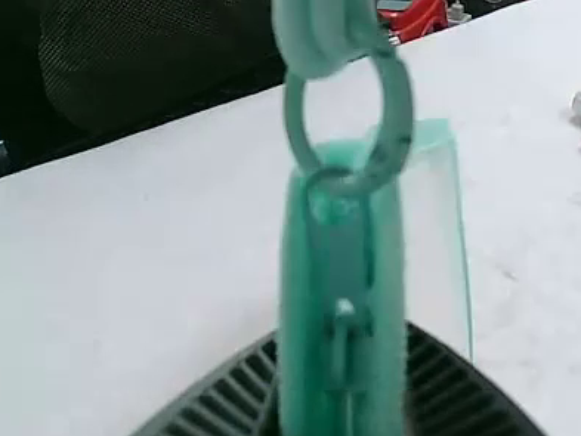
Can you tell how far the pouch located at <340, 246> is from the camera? Close to 9.5 cm.
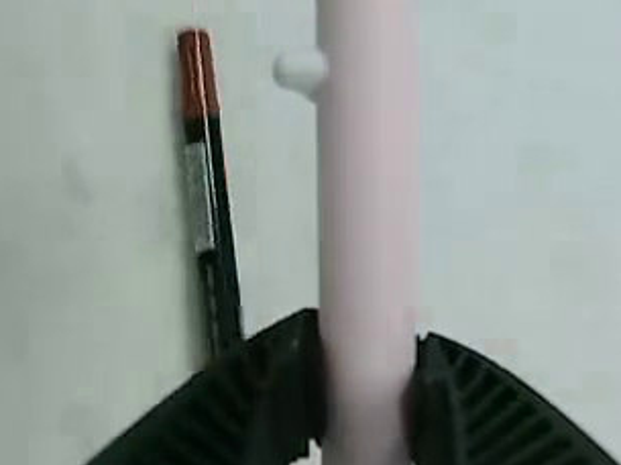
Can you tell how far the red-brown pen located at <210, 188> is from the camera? Close to 24.6 cm.
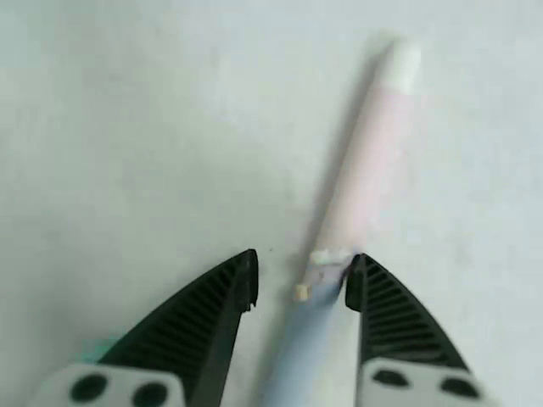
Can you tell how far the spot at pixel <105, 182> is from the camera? Close to 14.3 cm.
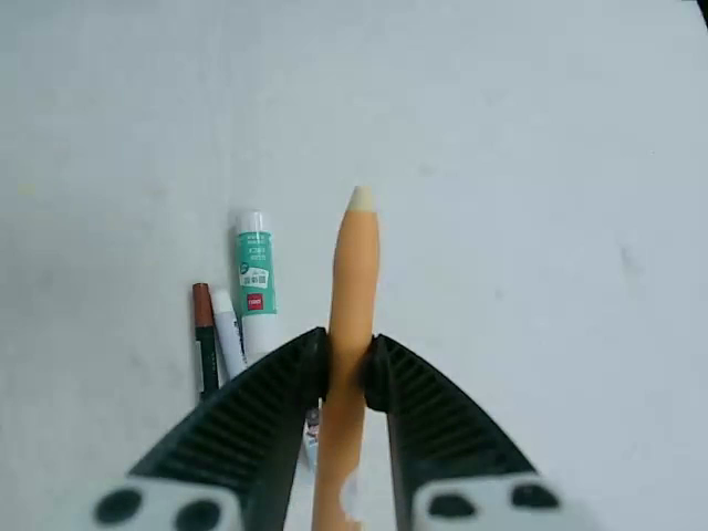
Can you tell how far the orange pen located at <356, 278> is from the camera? Close to 13.0 cm.
